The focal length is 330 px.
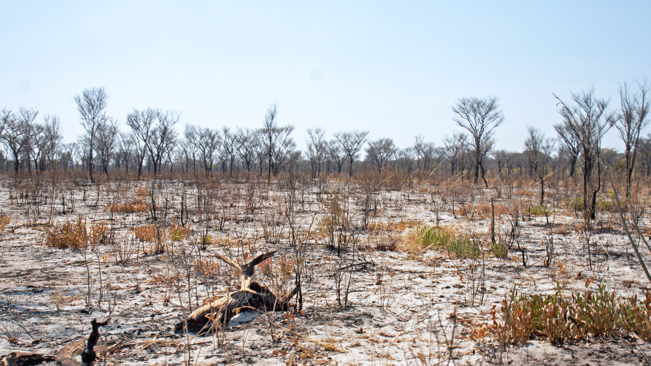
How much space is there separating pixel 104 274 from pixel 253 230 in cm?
351

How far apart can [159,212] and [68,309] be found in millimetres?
6742

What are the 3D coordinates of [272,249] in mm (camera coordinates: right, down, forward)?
(-880, 1117, 5559)

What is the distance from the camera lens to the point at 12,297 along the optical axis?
9.87 feet

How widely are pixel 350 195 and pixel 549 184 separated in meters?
14.5

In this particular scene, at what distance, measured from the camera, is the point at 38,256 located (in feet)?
15.5

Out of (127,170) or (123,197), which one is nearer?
(123,197)

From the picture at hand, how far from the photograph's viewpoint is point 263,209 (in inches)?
384

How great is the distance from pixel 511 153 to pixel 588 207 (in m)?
60.5

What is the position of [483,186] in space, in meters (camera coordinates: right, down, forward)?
(10.16, 0.21, 21.39)

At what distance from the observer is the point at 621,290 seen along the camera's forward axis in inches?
132

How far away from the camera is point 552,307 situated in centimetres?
238

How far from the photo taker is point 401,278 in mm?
3982

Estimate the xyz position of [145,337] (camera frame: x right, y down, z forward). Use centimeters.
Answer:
(-131, 112, 243)

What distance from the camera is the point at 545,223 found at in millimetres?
7809

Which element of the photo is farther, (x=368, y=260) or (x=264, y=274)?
(x=368, y=260)

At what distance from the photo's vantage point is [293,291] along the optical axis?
3.03m

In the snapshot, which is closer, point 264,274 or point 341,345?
point 341,345

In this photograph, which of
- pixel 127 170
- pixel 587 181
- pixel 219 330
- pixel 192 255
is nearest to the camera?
pixel 219 330

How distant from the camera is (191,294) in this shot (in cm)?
331

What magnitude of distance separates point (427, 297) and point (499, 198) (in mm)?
12845

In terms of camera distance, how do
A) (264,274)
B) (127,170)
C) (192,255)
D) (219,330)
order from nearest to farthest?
(219,330)
(264,274)
(192,255)
(127,170)

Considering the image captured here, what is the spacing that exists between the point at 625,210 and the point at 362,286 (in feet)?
25.7
